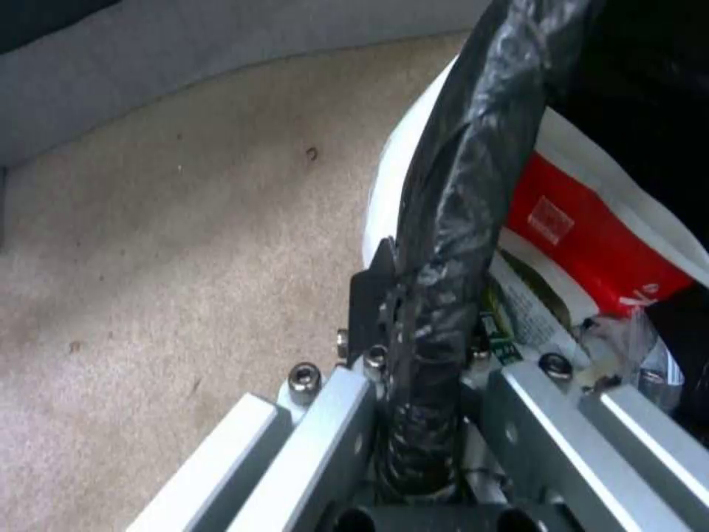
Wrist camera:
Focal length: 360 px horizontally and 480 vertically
depth reading for the spot at (269, 340):
431mm
viewer distance to the spot at (317, 206):
470mm
estimated 3D distance, the spot at (317, 206) to the spot at (269, 340):
143mm
camera range to the spot at (302, 331):
429mm
camera-to-spot at (278, 77) distance:
542mm
